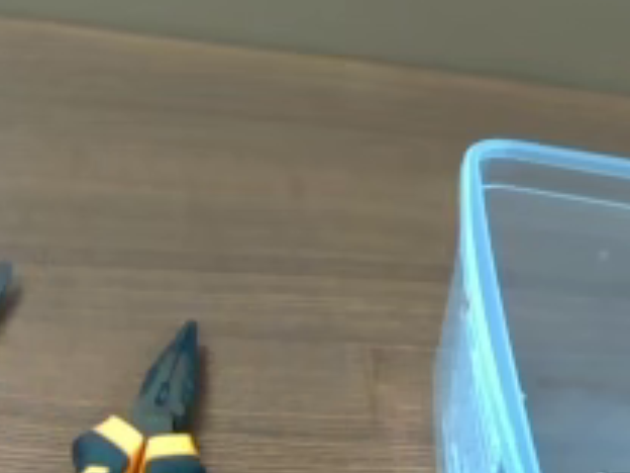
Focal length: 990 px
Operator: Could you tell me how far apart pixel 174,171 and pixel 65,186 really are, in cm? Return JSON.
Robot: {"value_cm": 5.3}
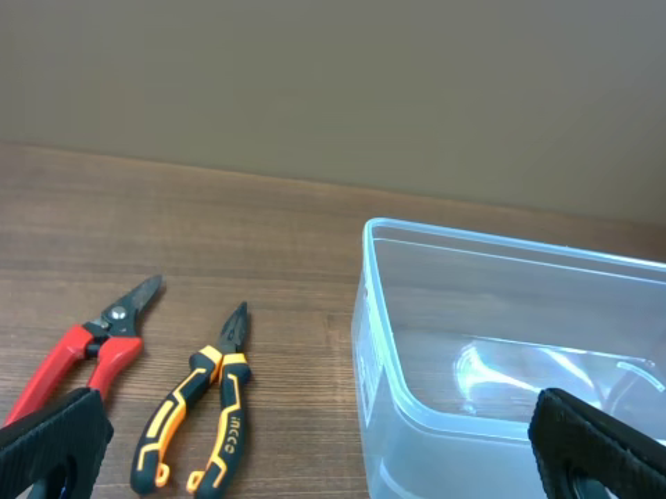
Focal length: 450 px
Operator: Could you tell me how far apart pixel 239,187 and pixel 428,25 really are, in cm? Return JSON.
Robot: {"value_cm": 30.0}
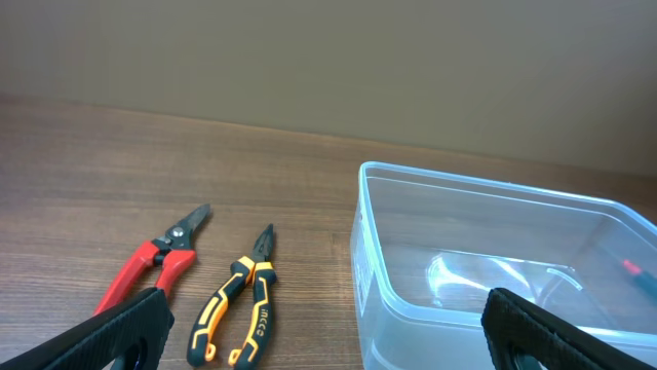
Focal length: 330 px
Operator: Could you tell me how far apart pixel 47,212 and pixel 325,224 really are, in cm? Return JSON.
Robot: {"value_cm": 29.3}
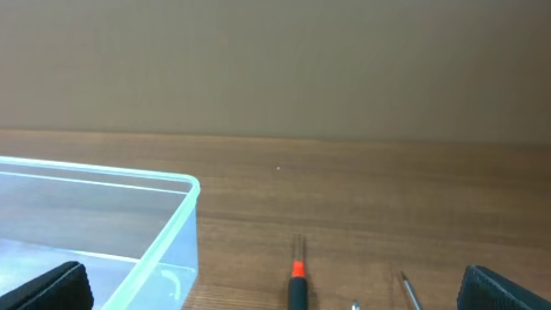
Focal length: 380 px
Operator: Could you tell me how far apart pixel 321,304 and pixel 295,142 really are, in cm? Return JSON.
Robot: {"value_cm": 33.3}
